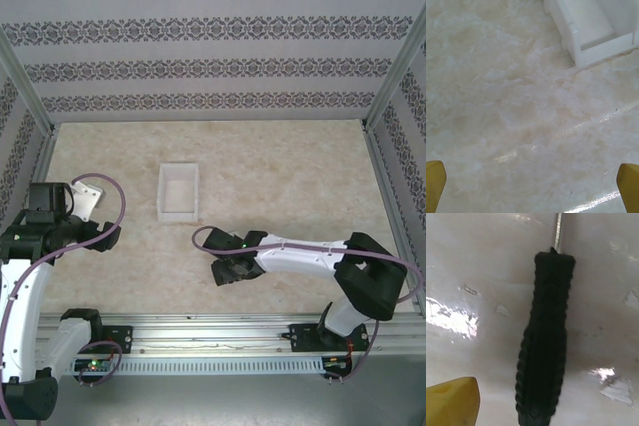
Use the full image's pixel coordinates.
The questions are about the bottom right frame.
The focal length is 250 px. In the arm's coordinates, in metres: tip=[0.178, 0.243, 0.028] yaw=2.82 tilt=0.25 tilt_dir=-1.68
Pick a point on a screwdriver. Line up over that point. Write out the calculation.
Screwdriver: pixel (545, 331)
Going straight down, the gripper lands at: (567, 375)
Error right in the picture ≈ -0.007 m
Error up in the picture ≈ 0.022 m
Picture right, in the arm's axes = (cos(yaw), sin(yaw)) = (cos(2.82), sin(2.82)) = (-0.949, 0.316)
Picture up, in the arm's axes = (-sin(yaw), cos(yaw)) = (-0.316, -0.949)
Move = error right · picture right + error up · picture up = -0.007 · (-0.949, 0.316) + 0.022 · (-0.316, -0.949) = (0.000, -0.023) m
Goal = tip + move = (0.178, 0.243) + (0.000, -0.023) = (0.178, 0.220) m
Distance to move = √(0.000² + (-0.023)²) = 0.023 m
Lined up before the move (within 0.02 m)? 0.023 ≥ 0.02, so no
